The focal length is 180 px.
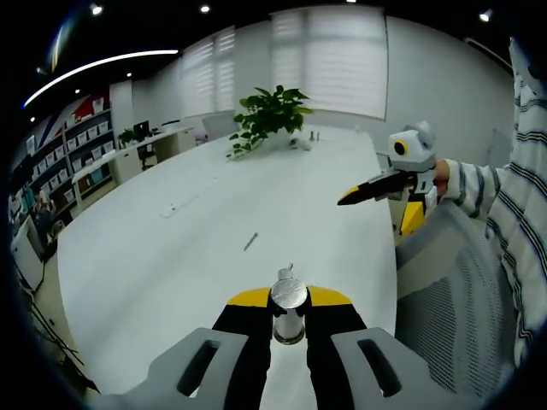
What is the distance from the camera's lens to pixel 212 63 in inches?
93.51

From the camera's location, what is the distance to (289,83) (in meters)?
2.156

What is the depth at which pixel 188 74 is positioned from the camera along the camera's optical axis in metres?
2.668

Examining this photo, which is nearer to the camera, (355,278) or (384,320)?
(384,320)

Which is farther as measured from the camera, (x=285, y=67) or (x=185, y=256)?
(x=285, y=67)

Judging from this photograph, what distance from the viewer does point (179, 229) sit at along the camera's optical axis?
39.1 cm

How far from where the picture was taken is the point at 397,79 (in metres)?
1.514

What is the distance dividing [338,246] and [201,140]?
385.1 centimetres

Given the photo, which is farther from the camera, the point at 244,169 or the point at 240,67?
the point at 240,67

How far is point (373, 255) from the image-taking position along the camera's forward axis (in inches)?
12.80

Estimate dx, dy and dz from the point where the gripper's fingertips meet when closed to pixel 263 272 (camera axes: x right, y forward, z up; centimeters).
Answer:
(-4.1, 18.5, -5.1)

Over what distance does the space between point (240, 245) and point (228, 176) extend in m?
0.378

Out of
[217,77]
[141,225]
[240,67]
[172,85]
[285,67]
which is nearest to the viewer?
[141,225]

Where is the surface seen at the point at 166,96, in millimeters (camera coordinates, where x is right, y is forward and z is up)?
(-3041, 3195, 2866)

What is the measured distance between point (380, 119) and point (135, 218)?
2.572 m

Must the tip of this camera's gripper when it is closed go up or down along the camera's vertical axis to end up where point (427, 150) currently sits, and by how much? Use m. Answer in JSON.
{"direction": "up", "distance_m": 0.136}

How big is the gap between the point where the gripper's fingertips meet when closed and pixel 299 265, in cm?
20.4

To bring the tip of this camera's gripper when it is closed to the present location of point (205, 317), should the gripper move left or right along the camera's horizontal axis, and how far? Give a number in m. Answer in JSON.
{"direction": "left", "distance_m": 0.124}

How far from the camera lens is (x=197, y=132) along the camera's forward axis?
3.320m

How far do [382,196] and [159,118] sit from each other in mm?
5563

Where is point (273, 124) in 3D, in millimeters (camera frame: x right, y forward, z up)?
(-61, 832, 424)

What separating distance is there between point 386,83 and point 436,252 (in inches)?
94.36

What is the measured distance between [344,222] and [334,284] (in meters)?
0.179

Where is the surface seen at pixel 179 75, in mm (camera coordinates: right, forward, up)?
(-2411, 2747, 3055)

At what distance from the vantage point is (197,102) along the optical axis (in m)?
2.939

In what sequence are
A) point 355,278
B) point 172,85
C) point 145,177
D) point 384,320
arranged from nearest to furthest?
point 384,320 → point 355,278 → point 145,177 → point 172,85

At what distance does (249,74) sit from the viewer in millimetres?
2290
